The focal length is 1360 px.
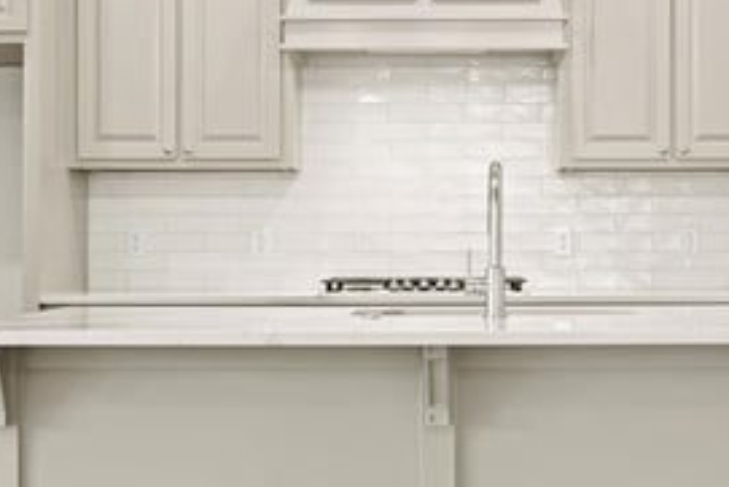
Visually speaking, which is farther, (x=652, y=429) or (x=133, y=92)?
(x=133, y=92)

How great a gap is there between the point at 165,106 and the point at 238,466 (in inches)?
91.1

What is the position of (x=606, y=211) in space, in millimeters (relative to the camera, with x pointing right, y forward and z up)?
(956, 5317, 127)

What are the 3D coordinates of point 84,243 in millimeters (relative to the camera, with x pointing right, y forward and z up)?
(-1090, 5418, 2)

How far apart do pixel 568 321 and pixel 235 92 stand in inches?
92.7

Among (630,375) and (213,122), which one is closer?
(630,375)

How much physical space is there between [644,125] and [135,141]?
74.2 inches

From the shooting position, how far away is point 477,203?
5.35 m

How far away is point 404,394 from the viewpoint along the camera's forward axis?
3030mm

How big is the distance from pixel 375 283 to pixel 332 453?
2.02m

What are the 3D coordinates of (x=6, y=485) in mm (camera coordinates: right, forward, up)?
(-784, 3076, -532)

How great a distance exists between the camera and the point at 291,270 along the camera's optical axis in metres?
5.41

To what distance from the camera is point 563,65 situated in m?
5.03

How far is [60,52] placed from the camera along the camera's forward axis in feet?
16.6

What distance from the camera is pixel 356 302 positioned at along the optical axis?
16.1ft

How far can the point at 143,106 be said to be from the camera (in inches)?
201

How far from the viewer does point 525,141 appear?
5.35 metres

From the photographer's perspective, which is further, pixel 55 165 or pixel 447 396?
pixel 55 165

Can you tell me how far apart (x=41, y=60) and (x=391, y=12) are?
49.2 inches

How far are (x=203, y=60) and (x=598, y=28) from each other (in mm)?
1469

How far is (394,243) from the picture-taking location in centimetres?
538
